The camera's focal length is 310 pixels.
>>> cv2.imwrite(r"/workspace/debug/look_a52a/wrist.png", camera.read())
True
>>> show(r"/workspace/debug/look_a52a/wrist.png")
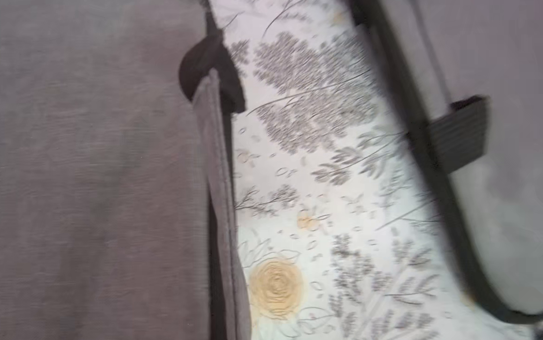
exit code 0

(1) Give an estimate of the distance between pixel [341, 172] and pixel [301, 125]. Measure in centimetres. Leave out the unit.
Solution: 4.8
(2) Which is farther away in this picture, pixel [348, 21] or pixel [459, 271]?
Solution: pixel [348, 21]
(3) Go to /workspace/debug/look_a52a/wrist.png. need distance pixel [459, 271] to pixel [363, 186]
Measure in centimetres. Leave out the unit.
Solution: 9.8
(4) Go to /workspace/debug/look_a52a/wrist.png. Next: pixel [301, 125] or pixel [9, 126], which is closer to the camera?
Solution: pixel [9, 126]
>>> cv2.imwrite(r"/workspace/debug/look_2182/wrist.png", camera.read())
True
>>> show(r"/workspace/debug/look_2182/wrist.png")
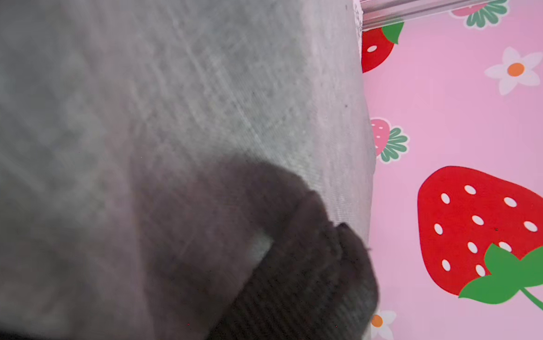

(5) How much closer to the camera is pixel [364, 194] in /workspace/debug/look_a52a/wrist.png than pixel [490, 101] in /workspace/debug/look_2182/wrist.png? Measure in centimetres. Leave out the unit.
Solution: 23.7
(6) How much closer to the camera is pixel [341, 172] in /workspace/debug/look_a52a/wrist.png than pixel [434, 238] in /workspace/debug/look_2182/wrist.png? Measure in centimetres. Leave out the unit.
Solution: 23.6
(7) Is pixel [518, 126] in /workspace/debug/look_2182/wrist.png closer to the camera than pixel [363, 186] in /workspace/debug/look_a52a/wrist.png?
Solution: no
